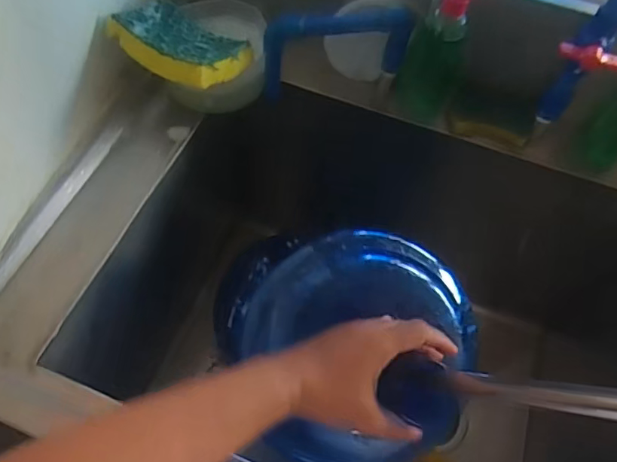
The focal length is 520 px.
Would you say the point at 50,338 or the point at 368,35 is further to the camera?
the point at 368,35

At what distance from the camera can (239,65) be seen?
1.958ft

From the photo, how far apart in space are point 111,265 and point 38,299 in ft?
0.258

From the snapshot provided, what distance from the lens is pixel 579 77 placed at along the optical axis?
0.612m

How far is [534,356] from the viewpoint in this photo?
0.932 meters

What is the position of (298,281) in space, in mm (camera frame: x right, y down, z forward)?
(-10, 50, 512)

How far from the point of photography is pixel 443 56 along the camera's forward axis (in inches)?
25.76

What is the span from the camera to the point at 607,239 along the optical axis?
0.774 meters

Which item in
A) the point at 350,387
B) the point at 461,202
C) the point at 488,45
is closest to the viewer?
the point at 350,387

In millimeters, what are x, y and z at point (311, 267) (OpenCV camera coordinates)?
(2, 36, 515)

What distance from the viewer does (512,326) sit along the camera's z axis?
0.963m

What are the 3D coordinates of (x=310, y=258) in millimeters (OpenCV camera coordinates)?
(2, 28, 525)

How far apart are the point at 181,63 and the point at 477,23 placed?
1.524 feet

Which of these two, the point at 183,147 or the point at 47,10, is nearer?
the point at 47,10

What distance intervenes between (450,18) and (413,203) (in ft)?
1.378

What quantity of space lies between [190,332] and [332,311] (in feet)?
1.596

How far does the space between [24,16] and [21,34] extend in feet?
0.053

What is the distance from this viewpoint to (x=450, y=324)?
533 mm

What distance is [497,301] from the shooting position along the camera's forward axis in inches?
38.35

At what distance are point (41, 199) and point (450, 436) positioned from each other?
72.4 cm

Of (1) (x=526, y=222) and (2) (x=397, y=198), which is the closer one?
(1) (x=526, y=222)

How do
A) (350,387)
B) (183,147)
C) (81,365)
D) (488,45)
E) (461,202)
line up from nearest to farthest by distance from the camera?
(350,387) < (81,365) < (183,147) < (488,45) < (461,202)

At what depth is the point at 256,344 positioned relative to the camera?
1.650 ft
